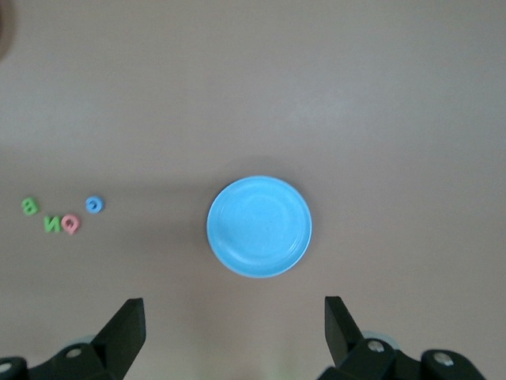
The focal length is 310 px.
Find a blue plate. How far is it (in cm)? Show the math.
Position in the image: (258, 218)
Endpoints: (207, 227), (311, 227)
Apparent size = 311 - 207 = 104 px
True size ≈ 19.8 cm
Depth = focal length × true size / apparent size = 310 × 19.8 / 104 = 59.0 cm
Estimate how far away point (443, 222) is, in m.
0.587
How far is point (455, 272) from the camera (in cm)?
60.2
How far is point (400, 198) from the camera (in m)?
0.583
